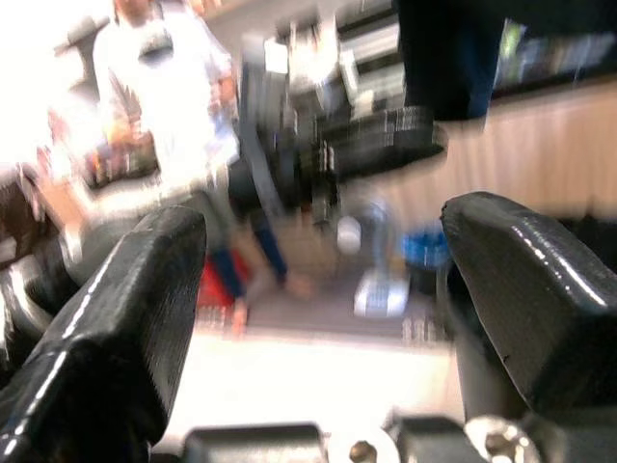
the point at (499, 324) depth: 8.1 cm
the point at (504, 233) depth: 7.3 cm
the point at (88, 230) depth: 29.8 cm
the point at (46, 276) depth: 28.9 cm
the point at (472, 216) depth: 8.6 cm
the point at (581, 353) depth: 6.0 cm
